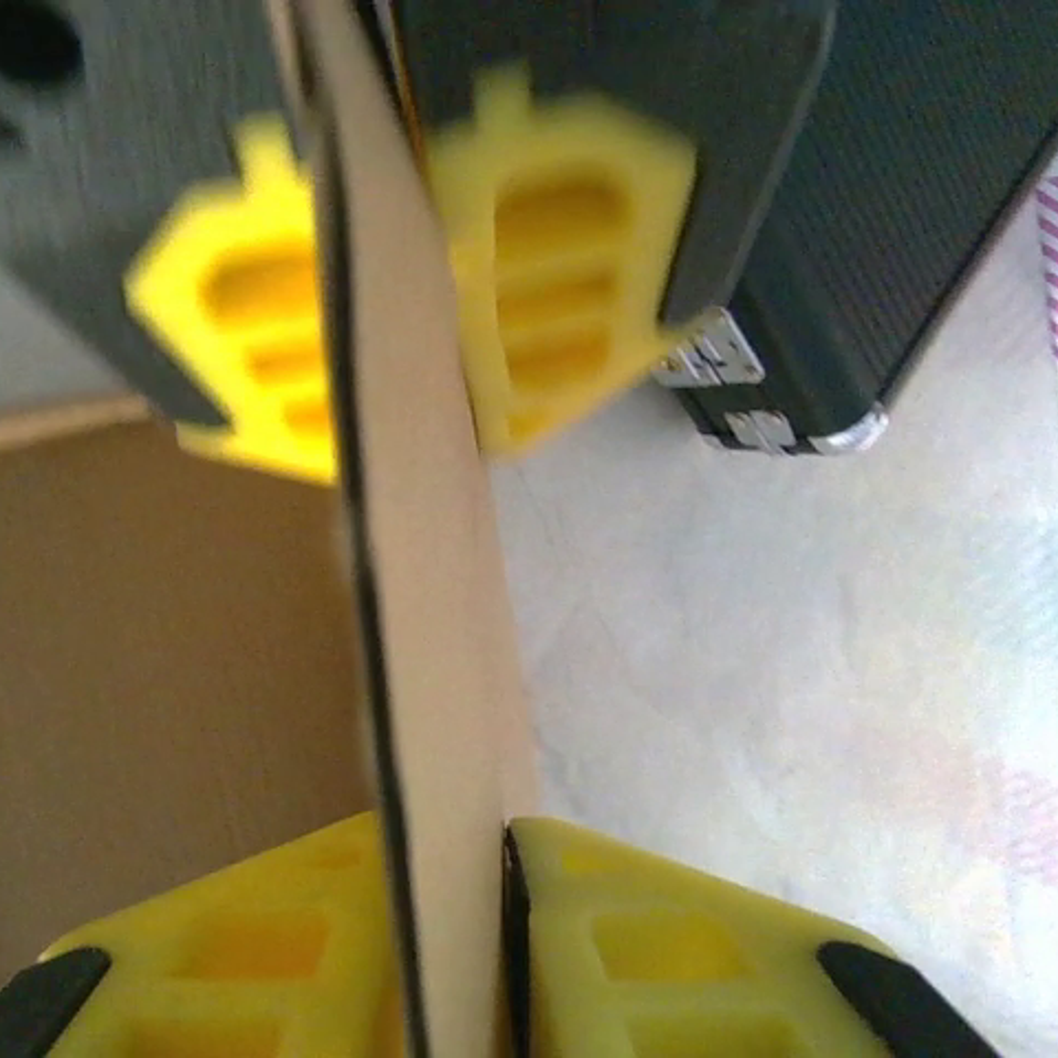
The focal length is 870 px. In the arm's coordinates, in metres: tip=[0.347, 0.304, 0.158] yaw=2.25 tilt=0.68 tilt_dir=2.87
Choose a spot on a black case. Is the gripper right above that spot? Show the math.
Black case: pixel (948, 100)
Spot straight below the gripper: (138, 639)
Gap right in the image ≈ 0.215 m
Gap up in the image ≈ 0.145 m
Image right, in the arm's axes = (cos(yaw), sin(yaw)) = (cos(2.25), sin(2.25)) = (-0.628, 0.778)
Image up, in the arm's axes = (-sin(yaw), cos(yaw)) = (-0.778, -0.628)
Move = gap right * image right + gap up * image up = 0.215 * (-0.628, 0.778) + 0.145 * (-0.778, -0.628) = (-0.248, 0.076) m
New position = tip + move = (0.347, 0.304) + (-0.248, 0.076) = (0.099, 0.380) m
Distance to move = sqrt((-0.248)^2 + 0.076^2) = 0.259 m
Lined up (within 0.02 m)? 0.259 >= 0.02, so no
